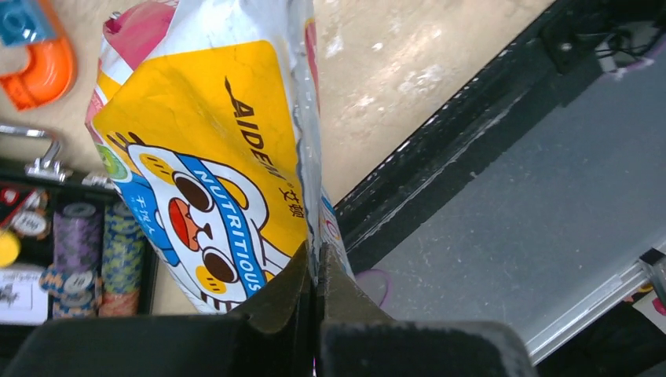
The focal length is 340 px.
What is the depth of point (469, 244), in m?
0.509
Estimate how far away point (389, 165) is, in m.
0.426
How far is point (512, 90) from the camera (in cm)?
41.8
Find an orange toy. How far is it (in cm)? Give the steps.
Position in the image: (35, 86)
Edge pixels: (21, 110), (61, 27)
Apparent span = √((61 − 21)² + (110 − 27)²) = 92 px
Real span ≈ 8.5 cm
Distance from the camera = focal length × real span / apparent span = 340 × 8.5 / 92 = 31.4 cm
